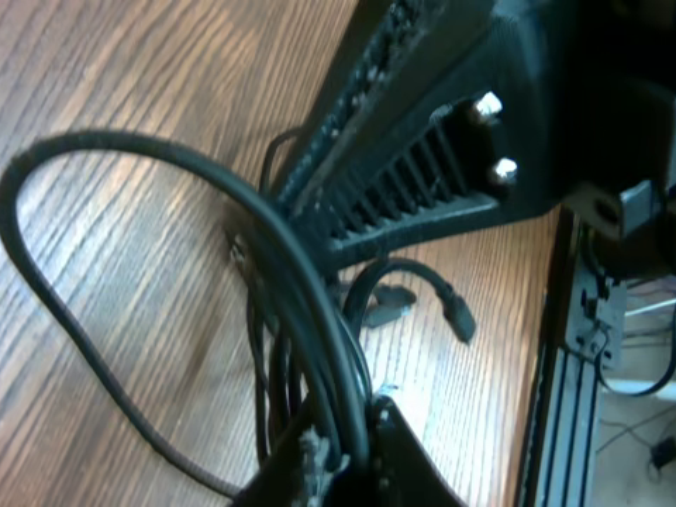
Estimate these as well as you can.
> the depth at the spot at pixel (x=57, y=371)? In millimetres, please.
225 mm.
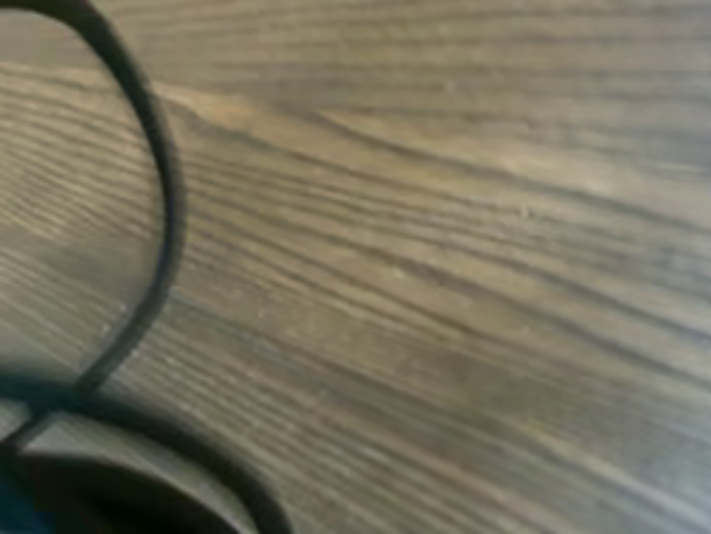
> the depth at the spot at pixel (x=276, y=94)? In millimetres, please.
310 mm.
